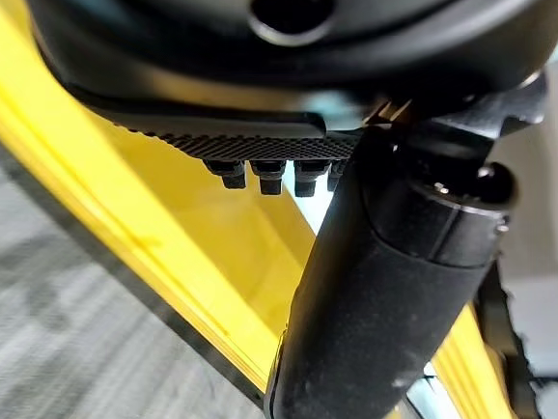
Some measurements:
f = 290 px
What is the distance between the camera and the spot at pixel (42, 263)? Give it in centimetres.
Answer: roughly 53.1 cm
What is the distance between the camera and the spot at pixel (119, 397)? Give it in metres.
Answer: roughly 0.570 m
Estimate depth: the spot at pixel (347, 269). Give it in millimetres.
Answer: roughly 64 mm
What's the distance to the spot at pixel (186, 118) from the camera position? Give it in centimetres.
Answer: roughly 6.7 cm
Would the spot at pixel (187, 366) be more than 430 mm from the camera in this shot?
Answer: yes
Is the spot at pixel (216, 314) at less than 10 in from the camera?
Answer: no
